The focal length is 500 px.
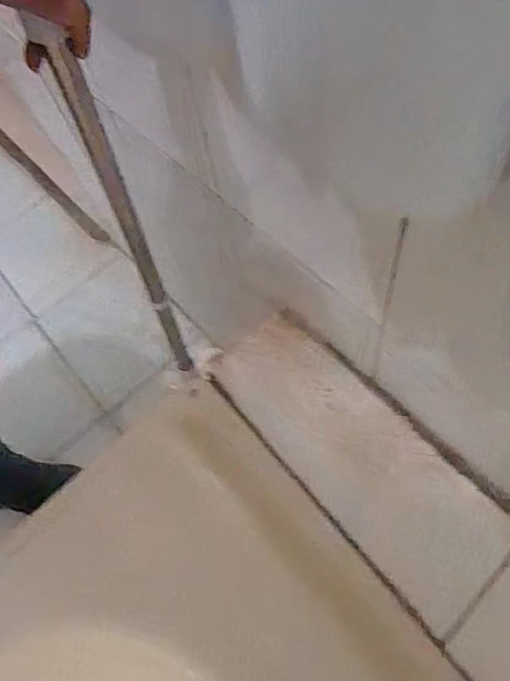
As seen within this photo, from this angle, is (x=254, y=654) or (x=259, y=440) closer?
(x=254, y=654)

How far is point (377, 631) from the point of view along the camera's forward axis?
0.39 m

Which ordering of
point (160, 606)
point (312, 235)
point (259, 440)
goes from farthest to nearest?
point (259, 440) > point (160, 606) > point (312, 235)

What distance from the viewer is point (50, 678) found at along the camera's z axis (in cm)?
37.9

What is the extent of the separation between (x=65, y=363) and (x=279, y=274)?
74.2cm

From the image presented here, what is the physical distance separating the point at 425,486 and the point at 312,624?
0.14m

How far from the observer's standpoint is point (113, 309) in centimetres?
115.8

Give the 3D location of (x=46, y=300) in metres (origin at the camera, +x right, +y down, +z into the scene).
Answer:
(-0.474, -0.098, 1.164)

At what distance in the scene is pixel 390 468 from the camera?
1.463ft

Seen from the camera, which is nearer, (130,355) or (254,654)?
(254,654)

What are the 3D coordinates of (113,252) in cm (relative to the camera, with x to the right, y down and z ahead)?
(-33.6, -21.7, 120.4)

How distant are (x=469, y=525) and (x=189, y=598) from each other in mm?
234

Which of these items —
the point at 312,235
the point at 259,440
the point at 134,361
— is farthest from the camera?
the point at 134,361

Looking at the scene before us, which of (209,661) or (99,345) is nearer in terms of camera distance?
(209,661)

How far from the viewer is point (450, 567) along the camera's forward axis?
0.41 meters

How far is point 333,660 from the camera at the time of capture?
1.253 ft

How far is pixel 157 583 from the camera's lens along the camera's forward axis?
419 millimetres

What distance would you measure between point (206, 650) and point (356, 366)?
0.26m

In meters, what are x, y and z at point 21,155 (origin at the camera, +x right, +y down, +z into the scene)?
(-0.644, -0.518, 1.378)

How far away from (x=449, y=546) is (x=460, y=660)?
7.5 cm

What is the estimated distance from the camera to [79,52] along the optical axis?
11.72 inches

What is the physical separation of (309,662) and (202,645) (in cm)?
8.0

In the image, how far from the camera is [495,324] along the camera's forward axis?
0.28 m
